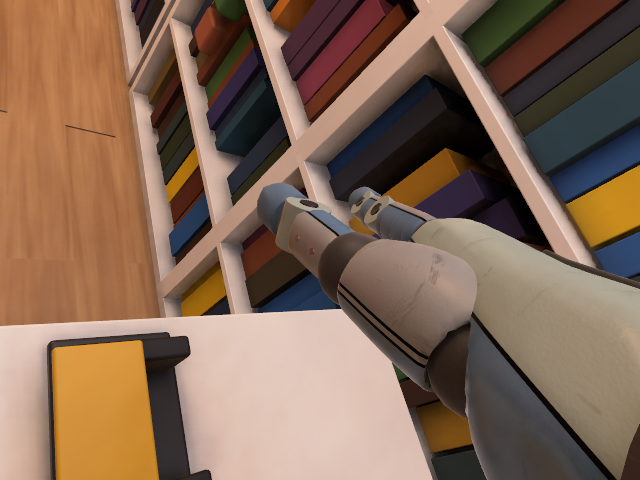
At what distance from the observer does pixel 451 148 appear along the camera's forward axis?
0.72m

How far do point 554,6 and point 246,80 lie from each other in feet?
2.19

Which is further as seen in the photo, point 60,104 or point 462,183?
point 60,104

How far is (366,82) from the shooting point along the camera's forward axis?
26.54 inches

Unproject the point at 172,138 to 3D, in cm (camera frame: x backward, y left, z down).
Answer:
(-129.7, 44.7, -30.7)

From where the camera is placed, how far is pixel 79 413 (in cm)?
22.4

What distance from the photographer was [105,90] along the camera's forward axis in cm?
141.9

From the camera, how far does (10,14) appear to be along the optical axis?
1.32m

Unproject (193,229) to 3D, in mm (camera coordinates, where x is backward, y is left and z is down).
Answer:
(-1127, 333, -28)

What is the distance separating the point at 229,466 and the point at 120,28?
1.74 metres

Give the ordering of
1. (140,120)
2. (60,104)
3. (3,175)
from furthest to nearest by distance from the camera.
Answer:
(140,120), (60,104), (3,175)

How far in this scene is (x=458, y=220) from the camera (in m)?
0.11

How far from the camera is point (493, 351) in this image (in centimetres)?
6.4

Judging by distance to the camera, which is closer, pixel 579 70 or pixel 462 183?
pixel 579 70

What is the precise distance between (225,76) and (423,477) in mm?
1007

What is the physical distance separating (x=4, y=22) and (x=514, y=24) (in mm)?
1467

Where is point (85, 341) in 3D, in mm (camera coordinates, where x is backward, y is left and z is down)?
(-284, 156, 67)

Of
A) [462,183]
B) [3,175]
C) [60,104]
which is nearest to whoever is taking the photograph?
[462,183]

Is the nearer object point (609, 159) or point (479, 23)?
point (609, 159)

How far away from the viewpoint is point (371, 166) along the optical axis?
707 mm

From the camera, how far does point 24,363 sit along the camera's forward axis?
10.44 inches

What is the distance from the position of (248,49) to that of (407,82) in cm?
52.4

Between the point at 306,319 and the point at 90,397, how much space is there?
0.764 ft
